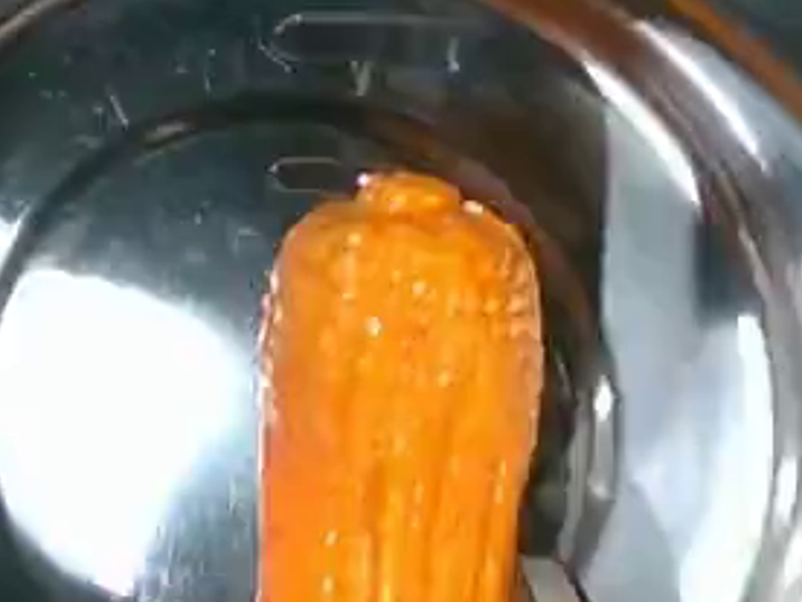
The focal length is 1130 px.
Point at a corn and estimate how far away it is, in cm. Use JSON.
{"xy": [399, 335], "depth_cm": 15.4}
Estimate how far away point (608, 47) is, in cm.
19.5
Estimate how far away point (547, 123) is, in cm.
21.0
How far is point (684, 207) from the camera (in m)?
0.204
